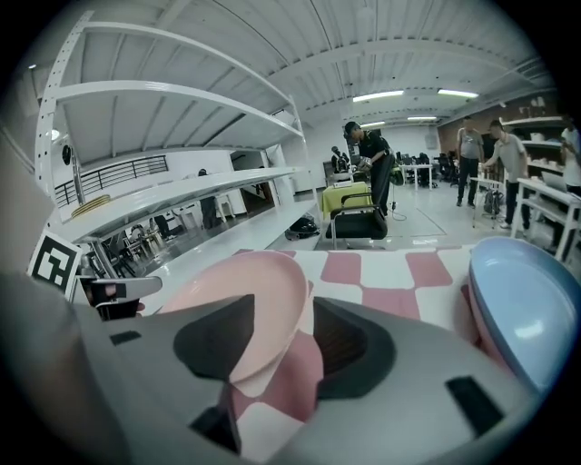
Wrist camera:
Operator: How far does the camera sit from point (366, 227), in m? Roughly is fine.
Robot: About 0.97 meters.
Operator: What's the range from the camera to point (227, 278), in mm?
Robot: It's roughly 269 millimeters from the lens.
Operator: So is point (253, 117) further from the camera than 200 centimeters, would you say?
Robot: no
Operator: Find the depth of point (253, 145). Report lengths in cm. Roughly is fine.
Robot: Roughly 144 centimeters from the viewpoint.
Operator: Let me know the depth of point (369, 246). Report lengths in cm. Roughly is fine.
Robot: 147 centimeters.
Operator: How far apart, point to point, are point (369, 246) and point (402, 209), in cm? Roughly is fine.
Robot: Around 154 centimeters.
